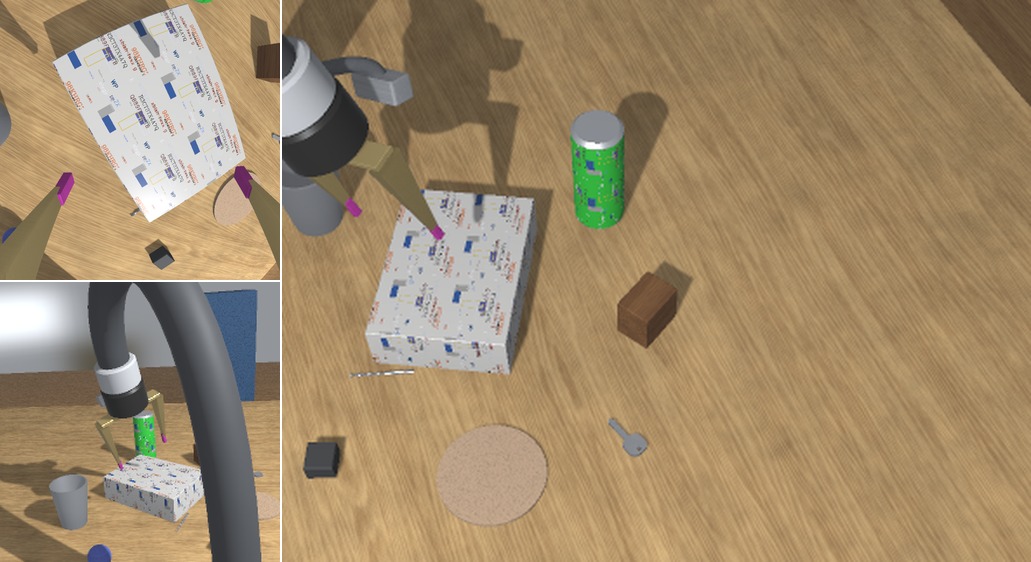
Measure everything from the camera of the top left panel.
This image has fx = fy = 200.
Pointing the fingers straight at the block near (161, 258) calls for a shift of 0.6 inches to the right and 7.8 inches down.
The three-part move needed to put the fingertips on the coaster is 5.1 inches to the right, 5.9 inches down and 5.1 inches forward.
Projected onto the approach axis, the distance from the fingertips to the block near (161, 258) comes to 2.7 inches.
